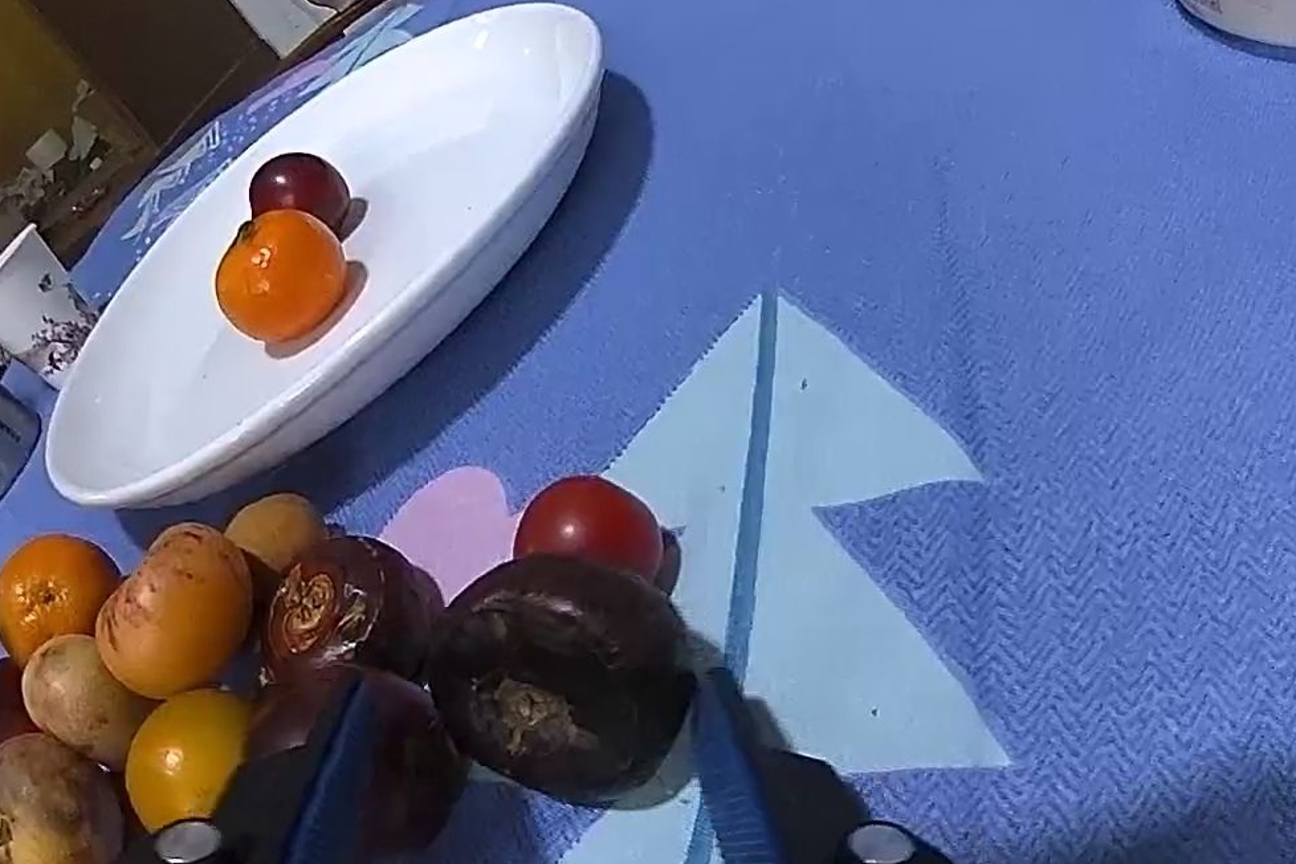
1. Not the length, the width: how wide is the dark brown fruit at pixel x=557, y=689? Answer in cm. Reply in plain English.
The dark brown fruit at pixel x=557, y=689 measures 4.0 cm across.
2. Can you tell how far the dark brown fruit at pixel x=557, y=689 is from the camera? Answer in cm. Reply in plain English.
The distance from the camera to the dark brown fruit at pixel x=557, y=689 is 11.7 cm.
